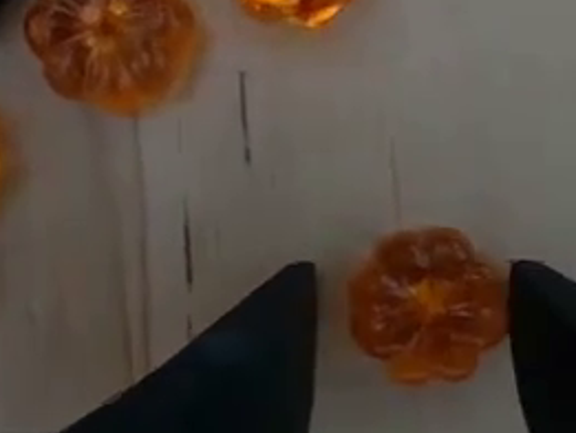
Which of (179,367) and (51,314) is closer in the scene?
(179,367)

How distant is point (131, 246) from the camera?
0.112 m

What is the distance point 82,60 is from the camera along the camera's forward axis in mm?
103

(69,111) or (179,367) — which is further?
(69,111)

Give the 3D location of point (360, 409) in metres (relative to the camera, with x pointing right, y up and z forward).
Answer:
(0.012, -0.030, 0.114)

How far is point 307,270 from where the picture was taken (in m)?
0.104

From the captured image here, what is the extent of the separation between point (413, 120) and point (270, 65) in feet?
0.078

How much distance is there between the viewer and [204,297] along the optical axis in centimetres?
11.2

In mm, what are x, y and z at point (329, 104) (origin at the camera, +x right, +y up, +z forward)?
(7, 17, 110)

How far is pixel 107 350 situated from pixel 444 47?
0.228ft

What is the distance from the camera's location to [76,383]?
0.372 feet

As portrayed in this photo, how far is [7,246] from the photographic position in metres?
0.112

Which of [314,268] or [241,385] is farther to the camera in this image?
[314,268]

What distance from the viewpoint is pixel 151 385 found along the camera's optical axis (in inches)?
2.77

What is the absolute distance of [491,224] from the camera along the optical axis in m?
0.112

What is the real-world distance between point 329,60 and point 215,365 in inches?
2.15

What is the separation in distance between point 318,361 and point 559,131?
5.2cm

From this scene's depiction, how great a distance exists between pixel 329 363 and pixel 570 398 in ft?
0.135

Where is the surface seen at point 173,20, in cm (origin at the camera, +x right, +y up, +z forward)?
(-1.7, 2.8, 10.4)

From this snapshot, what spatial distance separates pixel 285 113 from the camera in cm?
11.0
